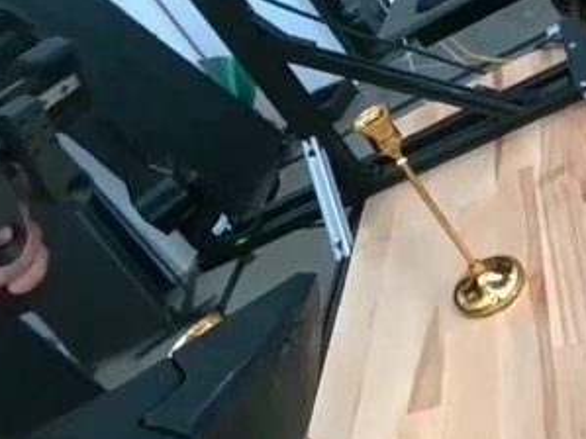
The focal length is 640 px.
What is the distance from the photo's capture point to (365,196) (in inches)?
32.05

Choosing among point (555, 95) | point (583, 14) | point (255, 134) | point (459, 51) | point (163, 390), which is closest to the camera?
point (163, 390)

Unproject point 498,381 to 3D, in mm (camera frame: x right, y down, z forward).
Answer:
(153, 121, 459)

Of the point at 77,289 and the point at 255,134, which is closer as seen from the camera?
the point at 77,289

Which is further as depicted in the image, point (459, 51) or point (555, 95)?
point (459, 51)

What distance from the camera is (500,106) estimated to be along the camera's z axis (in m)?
0.691

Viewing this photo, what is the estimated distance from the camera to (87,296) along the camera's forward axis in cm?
298.8

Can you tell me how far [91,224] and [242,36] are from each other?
234.6 cm

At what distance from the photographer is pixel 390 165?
800 millimetres

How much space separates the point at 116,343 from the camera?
3.083 metres

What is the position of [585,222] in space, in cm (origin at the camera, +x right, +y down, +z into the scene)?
(25.2, 0.4, 51.5)

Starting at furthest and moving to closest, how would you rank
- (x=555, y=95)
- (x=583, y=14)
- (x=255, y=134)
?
(x=255, y=134), (x=555, y=95), (x=583, y=14)

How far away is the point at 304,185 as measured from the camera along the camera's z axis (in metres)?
0.926

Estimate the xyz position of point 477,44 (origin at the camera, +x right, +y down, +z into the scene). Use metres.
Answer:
(0.291, -0.278, 0.960)

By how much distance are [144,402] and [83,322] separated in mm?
3122

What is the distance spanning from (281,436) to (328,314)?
0.594 meters

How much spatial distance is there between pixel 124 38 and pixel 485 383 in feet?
10.384

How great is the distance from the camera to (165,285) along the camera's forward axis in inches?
127.17

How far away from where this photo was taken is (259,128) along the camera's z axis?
3843mm

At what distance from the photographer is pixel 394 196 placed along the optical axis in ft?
2.530

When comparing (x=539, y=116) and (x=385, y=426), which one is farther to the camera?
(x=539, y=116)

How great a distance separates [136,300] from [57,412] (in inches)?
24.56

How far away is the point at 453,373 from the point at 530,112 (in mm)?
339
